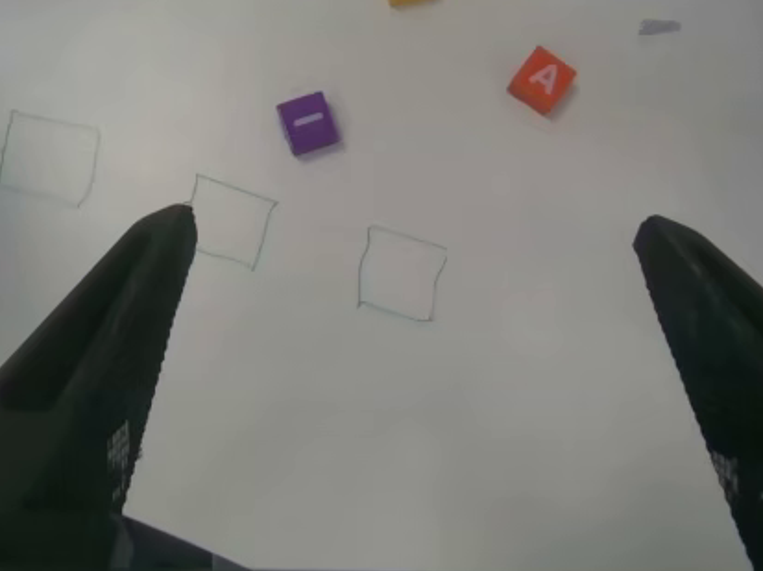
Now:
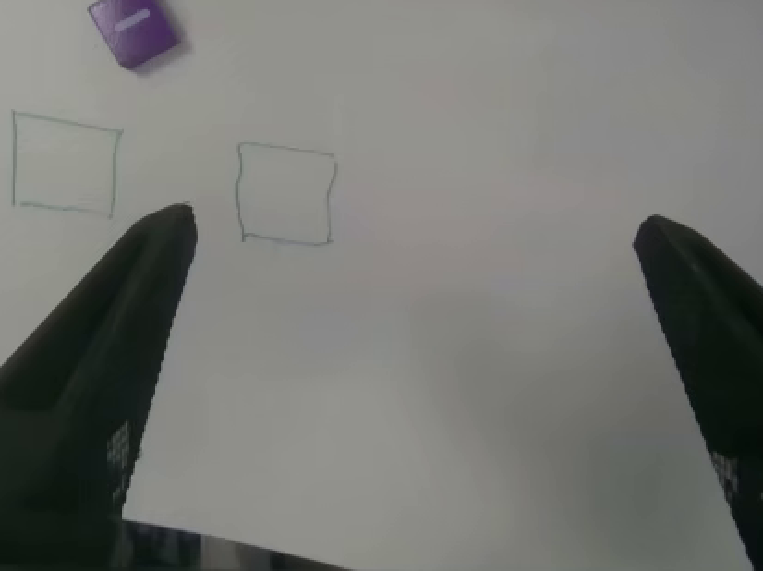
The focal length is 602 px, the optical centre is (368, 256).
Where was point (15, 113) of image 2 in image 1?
[198, 175]
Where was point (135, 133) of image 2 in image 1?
[288, 205]
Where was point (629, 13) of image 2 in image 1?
[705, 171]
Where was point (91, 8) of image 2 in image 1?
[279, 106]
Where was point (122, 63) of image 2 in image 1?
[292, 150]
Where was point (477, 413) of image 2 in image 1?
[544, 505]
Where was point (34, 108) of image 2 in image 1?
[214, 173]
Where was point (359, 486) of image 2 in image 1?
[423, 559]
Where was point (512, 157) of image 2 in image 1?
[597, 274]
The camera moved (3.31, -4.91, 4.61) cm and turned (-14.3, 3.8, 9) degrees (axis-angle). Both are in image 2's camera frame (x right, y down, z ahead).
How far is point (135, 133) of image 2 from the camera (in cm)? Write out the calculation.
In image 1: (288, 205)
Lens distortion: small
Corrected for the turn = (288, 205) rotated by (14.3, -3.8, -9) degrees = (222, 64)
Parallax in x = 222 - 135 = 87 px
Pixels from centre = 222 - 368 = -146 px
Depth = (focal length * move right - pixels from centre * move ahead) / parallax = (602 * 3.31 - (-146) * 4.61) / 87 = (1992.62 - (-673.06)) / 87 = 2665.68 / 87 = 30.6 cm
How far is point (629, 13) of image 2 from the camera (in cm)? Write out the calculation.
In image 1: (705, 171)
Lens distortion: small
Corrected for the turn = (705, 171) rotated by (14.3, -3.8, -9) degrees = (649, -38)
Parallax in y = -38 - 13 = -51 px
Pixels from centre = -38 - 256 = -294 px
Depth = (focal length * move down - pixels from centre * move ahead) / parallax = (602 * (-4.91) - (-294) * 4.61) / (-51) = (-2955.82 - (-1355.34)) / (-51) = -1600.48 / (-51) = 31.4 cm
